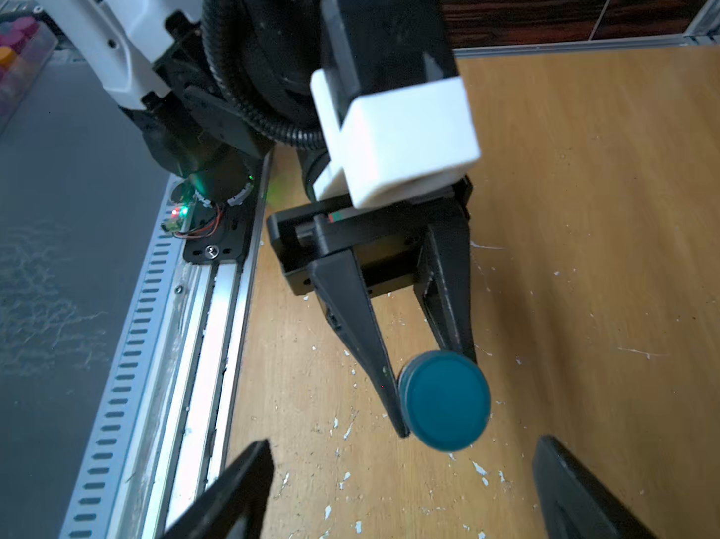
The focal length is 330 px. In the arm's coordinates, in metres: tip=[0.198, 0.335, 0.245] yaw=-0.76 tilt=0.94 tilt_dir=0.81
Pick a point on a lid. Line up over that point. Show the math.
Lid: at (443, 384)
Going straight down, the gripper lands at: (396, 452)
Error right in the picture ≈ 0.018 m
Error up in the picture ≈ 0.022 m
Picture right, in the arm's axes = (cos(yaw), sin(yaw)) = (cos(-0.76), sin(-0.76)) = (0.725, -0.689)
Picture up, in the arm's axes = (-sin(yaw), cos(yaw)) = (0.689, 0.725)
Move = error right · picture right + error up · picture up = 0.018 · (0.725, -0.689) + 0.022 · (0.689, 0.725) = (0.028, 0.004) m
New position = tip + move = (0.198, 0.335) + (0.028, 0.004) = (0.226, 0.339) m
Length of the move = √(0.028² + 0.004²) = 0.028 m
Lined up before moving (within 0.02 m)? 0.028 ≥ 0.02, so no
